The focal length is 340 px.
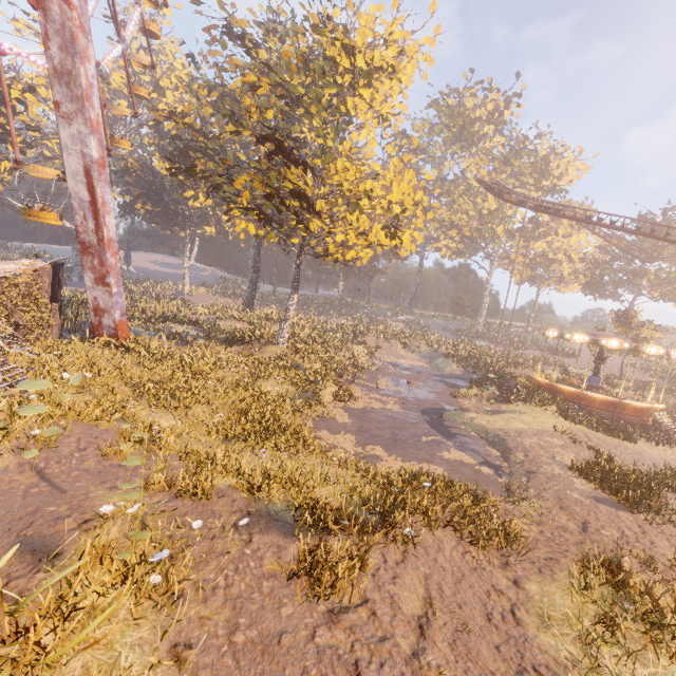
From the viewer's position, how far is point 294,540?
6.11 meters

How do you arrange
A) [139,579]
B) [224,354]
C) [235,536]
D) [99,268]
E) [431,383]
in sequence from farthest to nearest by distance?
[431,383] → [224,354] → [99,268] → [235,536] → [139,579]

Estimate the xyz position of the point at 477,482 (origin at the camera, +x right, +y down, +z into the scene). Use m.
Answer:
(4.48, 4.62, 10.82)

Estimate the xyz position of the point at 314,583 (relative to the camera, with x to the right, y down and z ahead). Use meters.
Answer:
(-0.35, 3.67, 5.05)

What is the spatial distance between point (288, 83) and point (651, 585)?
21485 millimetres

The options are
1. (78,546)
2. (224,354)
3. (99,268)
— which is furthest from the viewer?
(224,354)

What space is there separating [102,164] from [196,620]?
16.4 m

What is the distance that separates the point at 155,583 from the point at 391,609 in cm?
334

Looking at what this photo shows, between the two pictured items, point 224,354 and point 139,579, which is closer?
point 139,579

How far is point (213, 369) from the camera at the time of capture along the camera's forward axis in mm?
16328

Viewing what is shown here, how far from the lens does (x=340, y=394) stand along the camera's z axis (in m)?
17.0

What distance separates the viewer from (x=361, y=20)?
17.5m

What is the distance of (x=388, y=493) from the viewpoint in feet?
25.5

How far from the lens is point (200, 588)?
173 inches

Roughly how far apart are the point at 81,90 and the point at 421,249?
2321 inches

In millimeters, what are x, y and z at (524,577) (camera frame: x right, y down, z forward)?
(3469, 4451, 6289)

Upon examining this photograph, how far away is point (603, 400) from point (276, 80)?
2742 centimetres

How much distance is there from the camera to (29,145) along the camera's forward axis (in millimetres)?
32812

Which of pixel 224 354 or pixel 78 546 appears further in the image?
pixel 224 354

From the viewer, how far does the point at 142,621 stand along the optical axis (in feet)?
13.5

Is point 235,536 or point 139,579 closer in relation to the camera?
point 139,579

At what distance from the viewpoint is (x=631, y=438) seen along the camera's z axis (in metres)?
16.6

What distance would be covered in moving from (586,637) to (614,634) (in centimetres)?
46
